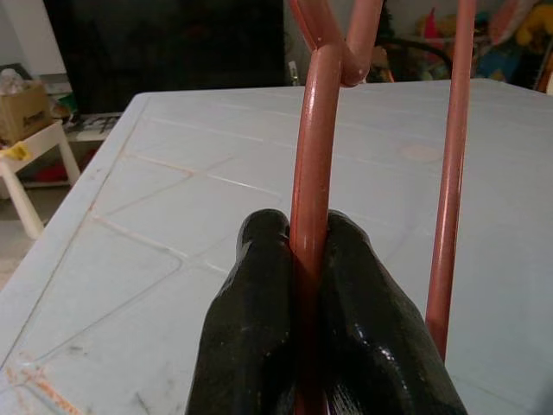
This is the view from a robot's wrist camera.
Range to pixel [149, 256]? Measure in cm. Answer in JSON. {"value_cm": 25.9}
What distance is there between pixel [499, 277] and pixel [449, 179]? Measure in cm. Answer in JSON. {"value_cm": 15.9}
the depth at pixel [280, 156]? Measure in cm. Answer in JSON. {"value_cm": 41.6}
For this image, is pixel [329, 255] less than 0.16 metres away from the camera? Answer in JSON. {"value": true}
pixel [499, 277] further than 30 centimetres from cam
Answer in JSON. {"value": false}
